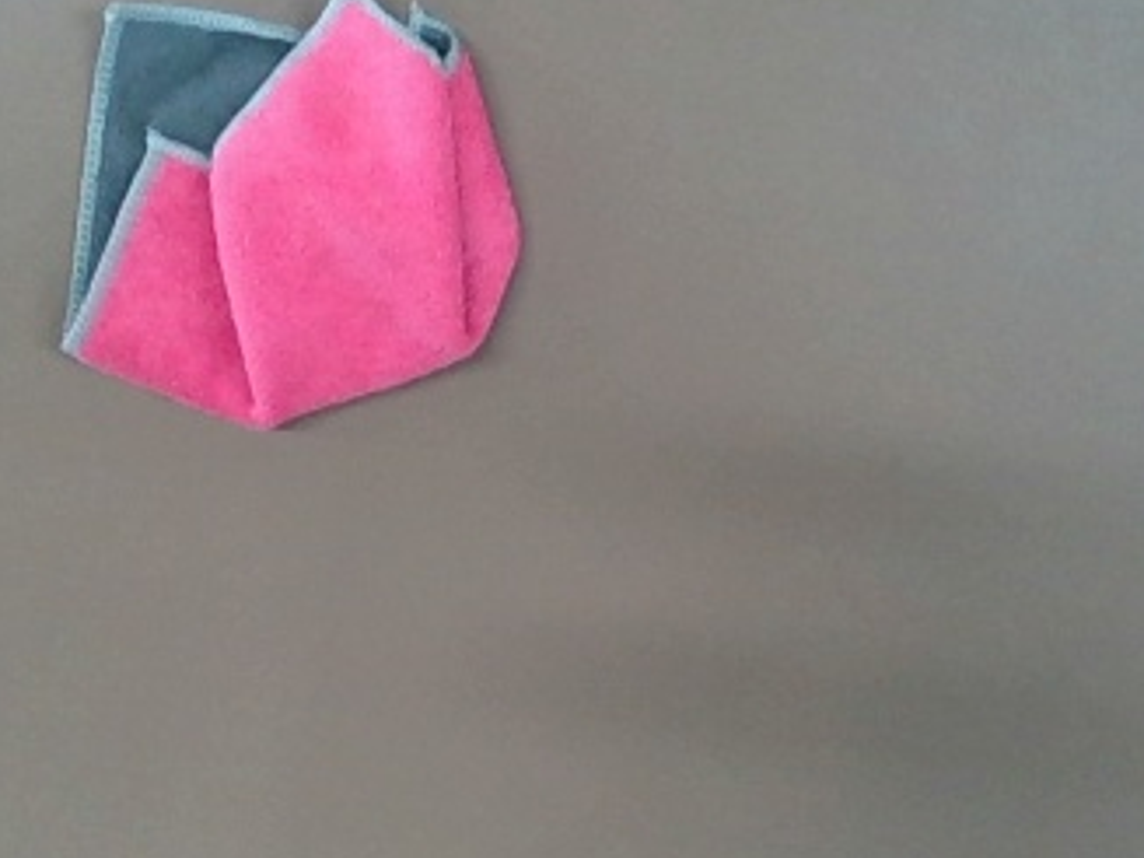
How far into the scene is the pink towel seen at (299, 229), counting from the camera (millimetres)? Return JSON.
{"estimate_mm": 500}
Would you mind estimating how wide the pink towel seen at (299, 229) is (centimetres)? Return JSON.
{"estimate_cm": 16.5}
